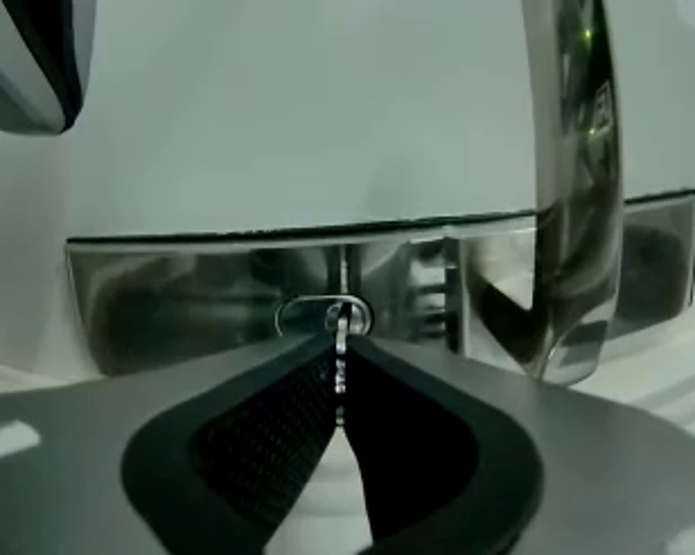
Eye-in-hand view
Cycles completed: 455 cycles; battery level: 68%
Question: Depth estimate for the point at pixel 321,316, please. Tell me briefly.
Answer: 13.8 centimeters, roughly.

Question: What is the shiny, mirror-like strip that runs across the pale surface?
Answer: It is a reflective metal band.

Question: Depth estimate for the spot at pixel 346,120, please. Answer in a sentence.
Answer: Its depth is about 12.7 centimeters.

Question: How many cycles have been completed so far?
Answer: 455 cycles have been completed.

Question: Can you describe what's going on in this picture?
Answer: A gripper with two dark-edged fingers is closed around a thin, shiny metal piece. Behind it is a smooth, pale surface with a reflective metal band across its lower part. A glossy, upright metal piece stands in front of the band on the right.

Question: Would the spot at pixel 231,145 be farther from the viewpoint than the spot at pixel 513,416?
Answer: yes

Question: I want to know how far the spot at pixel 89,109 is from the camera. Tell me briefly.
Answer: 12.5 centimeters or so.

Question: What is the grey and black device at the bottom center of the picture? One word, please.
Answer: Gripper

